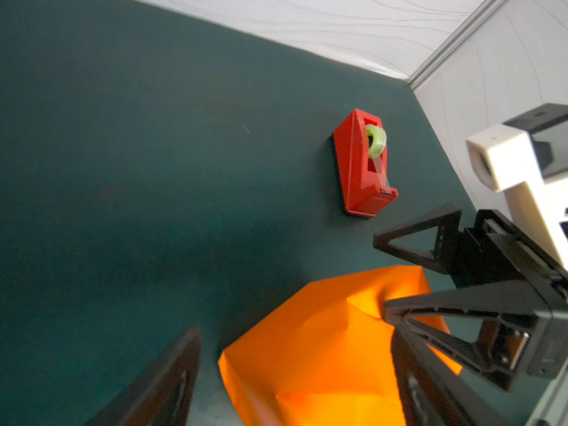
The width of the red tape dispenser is 78 millimetres.
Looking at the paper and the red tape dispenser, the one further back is the red tape dispenser.
